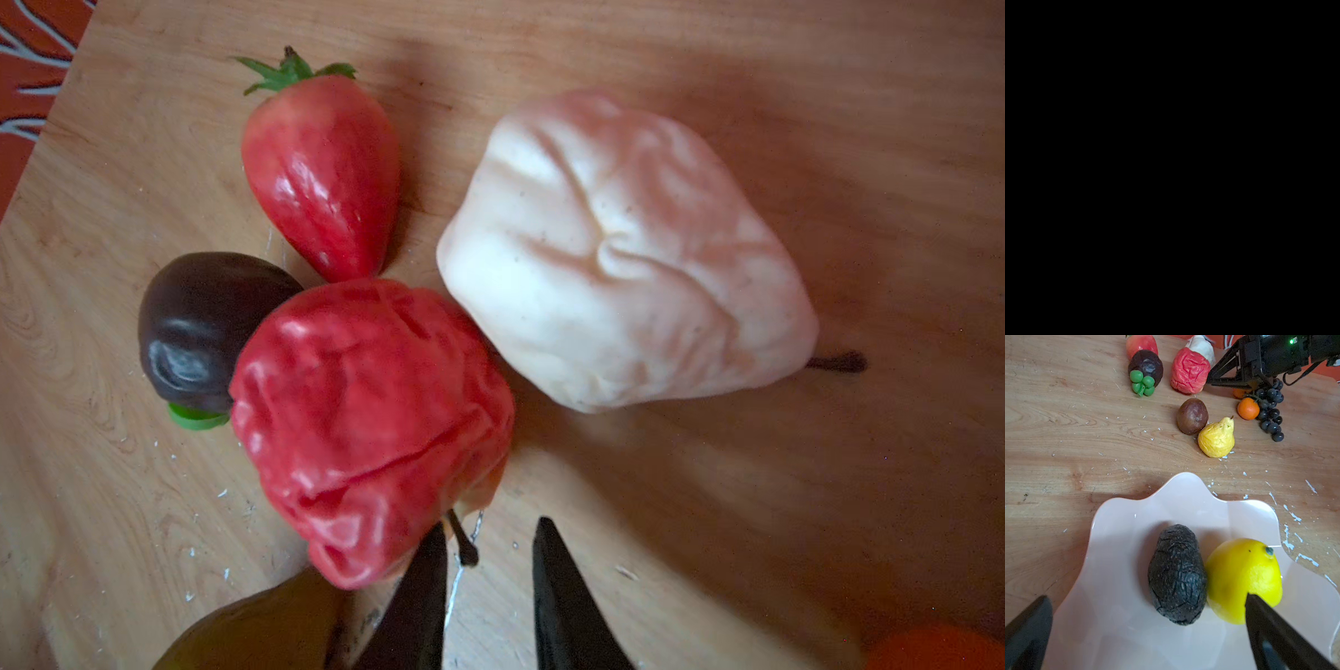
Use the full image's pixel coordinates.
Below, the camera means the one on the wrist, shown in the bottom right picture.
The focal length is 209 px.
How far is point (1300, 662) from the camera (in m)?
0.062
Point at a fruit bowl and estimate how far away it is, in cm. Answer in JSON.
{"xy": [1118, 629], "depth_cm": 18.5}
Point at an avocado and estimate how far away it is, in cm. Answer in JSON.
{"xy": [1178, 574], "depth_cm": 17.8}
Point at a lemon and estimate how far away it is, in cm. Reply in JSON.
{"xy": [1241, 574], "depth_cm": 17.2}
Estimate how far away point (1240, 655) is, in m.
0.206
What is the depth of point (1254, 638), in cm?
8.7
